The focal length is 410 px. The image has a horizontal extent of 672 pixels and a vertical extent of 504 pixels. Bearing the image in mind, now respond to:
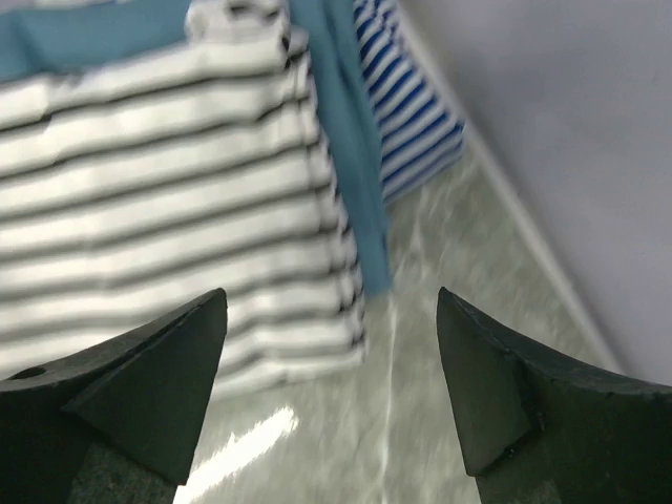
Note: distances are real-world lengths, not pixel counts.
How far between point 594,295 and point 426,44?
19.9 centimetres

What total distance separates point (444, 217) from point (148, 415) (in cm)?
21.2

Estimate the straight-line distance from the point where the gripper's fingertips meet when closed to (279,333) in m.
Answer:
0.07

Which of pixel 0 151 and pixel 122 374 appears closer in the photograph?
pixel 122 374

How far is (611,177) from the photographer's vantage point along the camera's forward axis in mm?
225

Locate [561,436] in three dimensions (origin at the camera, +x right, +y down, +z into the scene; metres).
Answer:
(0.033, 0.029, 0.063)

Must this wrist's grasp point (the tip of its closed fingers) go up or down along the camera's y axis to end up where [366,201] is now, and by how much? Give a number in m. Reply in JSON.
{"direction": "up", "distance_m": 0.042}

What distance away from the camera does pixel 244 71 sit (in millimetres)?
172

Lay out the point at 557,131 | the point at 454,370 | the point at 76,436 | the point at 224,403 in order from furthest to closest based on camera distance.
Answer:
the point at 224,403
the point at 557,131
the point at 454,370
the point at 76,436

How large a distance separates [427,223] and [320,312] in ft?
0.33

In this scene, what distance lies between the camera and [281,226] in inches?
7.68

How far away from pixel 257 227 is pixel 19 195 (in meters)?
0.11

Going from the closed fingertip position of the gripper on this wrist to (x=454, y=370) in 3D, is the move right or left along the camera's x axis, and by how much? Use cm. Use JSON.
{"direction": "right", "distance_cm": 3.9}

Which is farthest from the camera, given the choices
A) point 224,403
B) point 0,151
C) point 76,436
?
point 224,403

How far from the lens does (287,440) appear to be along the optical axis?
0.876 ft

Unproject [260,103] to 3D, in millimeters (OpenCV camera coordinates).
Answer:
(-36, -63, 178)

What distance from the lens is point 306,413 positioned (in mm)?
267

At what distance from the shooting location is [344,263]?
0.20 meters

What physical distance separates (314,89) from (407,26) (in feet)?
0.36

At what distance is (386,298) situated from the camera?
0.871 feet

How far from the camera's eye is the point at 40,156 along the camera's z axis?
0.18m

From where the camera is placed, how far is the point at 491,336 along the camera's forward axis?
99 mm

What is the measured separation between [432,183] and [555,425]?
21.1 centimetres

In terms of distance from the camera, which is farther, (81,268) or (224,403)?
(224,403)

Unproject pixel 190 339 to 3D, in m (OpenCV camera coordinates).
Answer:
(-0.043, 0.025, 0.115)

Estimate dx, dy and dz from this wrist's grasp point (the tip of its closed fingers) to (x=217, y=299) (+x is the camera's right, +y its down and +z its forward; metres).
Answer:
(-0.038, -0.001, -0.008)

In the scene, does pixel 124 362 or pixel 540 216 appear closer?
pixel 124 362
